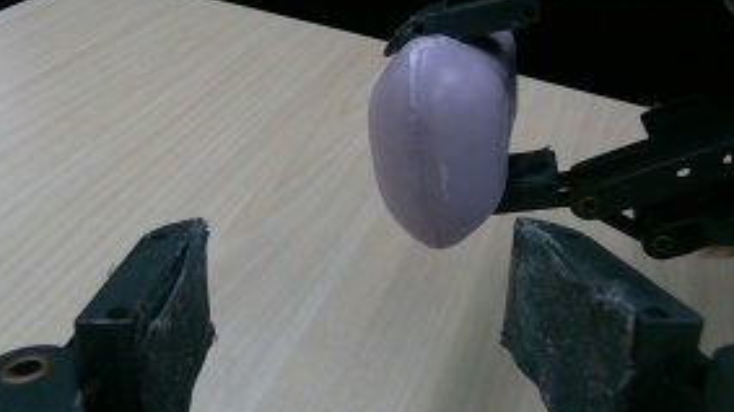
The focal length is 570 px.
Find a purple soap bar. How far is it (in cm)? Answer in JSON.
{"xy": [442, 133], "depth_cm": 12.4}
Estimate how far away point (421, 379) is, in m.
0.247
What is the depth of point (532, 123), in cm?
41.5
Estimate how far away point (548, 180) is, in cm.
15.6
